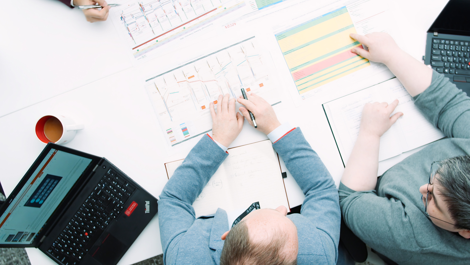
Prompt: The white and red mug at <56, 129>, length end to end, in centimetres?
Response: approximately 13.6 cm

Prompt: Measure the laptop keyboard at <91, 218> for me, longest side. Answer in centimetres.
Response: approximately 28.8 cm

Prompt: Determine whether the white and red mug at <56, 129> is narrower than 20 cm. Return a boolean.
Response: true

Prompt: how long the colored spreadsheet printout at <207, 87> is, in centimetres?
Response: approximately 36.8 cm

